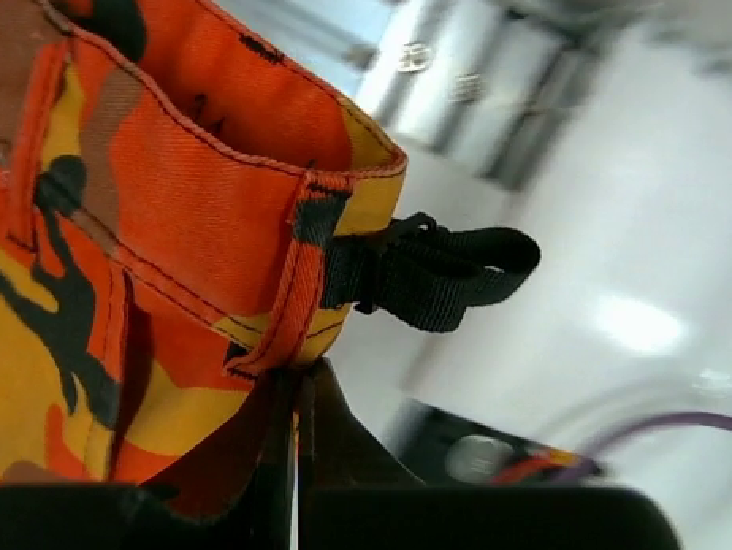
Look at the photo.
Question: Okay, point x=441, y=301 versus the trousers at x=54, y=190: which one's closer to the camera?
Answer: Pretty sure it's point x=441, y=301.

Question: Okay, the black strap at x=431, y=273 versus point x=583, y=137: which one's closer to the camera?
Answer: Pretty sure it's the black strap at x=431, y=273.

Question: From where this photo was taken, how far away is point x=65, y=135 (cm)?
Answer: 15.3 centimeters.

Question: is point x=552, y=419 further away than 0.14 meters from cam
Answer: Yes.

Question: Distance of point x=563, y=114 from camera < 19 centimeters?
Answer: No.

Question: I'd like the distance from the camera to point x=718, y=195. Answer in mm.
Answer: Maybe 313 millimeters.

